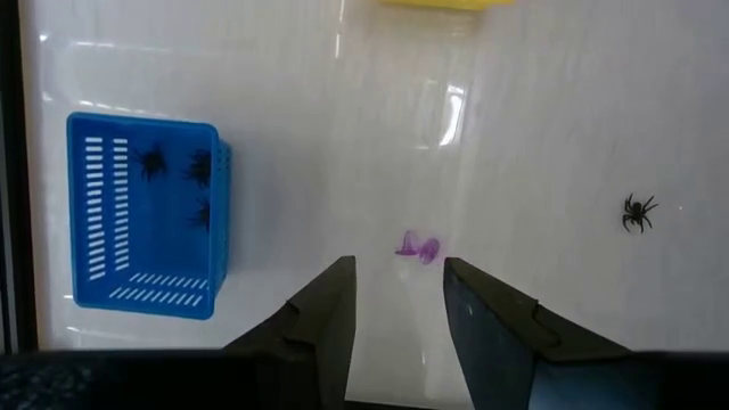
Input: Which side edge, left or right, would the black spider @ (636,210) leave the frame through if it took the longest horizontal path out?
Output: Left
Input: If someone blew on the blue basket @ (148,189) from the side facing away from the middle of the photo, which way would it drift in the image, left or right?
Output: Right
